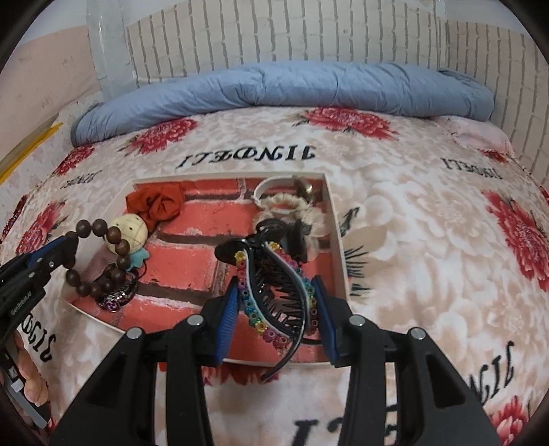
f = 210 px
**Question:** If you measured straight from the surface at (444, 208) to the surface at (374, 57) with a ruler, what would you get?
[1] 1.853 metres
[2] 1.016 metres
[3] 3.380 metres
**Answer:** [2] 1.016 metres

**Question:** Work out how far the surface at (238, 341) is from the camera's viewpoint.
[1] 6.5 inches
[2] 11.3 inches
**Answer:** [1] 6.5 inches

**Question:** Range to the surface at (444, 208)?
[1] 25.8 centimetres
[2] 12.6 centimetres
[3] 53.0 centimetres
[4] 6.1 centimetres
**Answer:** [1] 25.8 centimetres

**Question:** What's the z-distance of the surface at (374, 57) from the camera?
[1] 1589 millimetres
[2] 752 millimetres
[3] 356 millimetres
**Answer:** [2] 752 millimetres

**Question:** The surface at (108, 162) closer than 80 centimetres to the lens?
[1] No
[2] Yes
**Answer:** [2] Yes

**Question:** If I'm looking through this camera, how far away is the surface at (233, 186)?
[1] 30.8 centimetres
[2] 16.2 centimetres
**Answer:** [1] 30.8 centimetres

